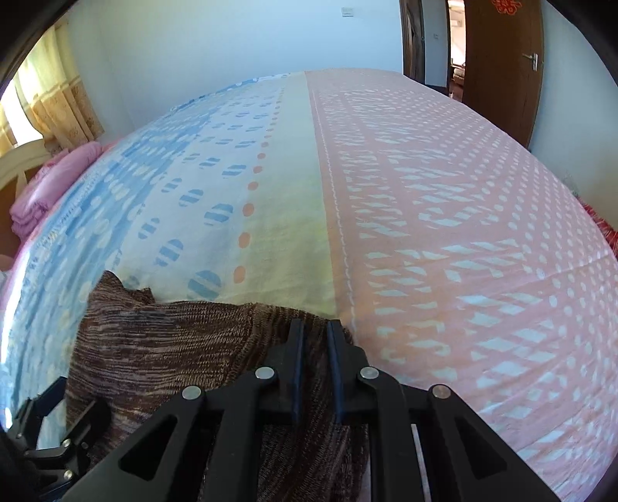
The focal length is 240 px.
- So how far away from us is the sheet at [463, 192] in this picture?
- 0.176 m
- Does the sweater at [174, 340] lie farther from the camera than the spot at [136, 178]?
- nope
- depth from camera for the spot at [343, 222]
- 0.175 m
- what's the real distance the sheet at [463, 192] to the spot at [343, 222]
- 0.119 m
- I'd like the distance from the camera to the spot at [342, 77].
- 0.567 m
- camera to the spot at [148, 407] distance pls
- 0.084 m
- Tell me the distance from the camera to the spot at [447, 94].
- 2.508 m
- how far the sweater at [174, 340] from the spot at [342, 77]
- 0.802 m
